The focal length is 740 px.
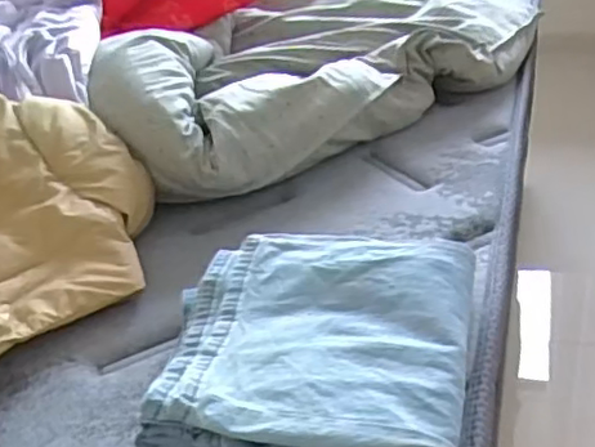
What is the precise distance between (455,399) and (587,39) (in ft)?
6.996

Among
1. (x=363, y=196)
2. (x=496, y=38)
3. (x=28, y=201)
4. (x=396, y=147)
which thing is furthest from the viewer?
(x=496, y=38)

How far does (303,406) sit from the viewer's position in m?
0.528

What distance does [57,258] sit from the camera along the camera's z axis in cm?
76.0

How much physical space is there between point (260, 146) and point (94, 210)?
7.77 inches

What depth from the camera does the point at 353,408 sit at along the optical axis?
52.7 cm

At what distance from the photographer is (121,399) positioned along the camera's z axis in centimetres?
64.3

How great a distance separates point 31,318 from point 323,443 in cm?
33.6

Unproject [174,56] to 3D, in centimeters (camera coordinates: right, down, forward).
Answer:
(-15.3, -20.9, 94.4)

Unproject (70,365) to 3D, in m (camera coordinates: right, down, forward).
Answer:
(-0.211, 0.132, 0.690)

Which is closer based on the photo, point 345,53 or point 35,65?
point 35,65

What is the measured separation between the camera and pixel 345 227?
0.813 metres

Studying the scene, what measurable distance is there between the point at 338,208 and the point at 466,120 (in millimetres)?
272

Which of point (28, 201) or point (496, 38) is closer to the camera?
point (28, 201)

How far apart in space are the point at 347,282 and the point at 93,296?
254 millimetres

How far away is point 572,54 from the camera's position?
2.448 metres

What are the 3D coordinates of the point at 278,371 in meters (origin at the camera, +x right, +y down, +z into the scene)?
(-0.014, 0.113, 0.563)

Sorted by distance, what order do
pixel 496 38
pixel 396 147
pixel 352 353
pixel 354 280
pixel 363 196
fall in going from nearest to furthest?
pixel 352 353 → pixel 354 280 → pixel 363 196 → pixel 396 147 → pixel 496 38

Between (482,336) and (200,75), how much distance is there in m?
0.585

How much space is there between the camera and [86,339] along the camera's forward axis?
28.16 inches

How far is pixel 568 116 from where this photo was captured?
2.610 m

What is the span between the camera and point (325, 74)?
92.6 centimetres

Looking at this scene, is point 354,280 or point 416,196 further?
point 416,196
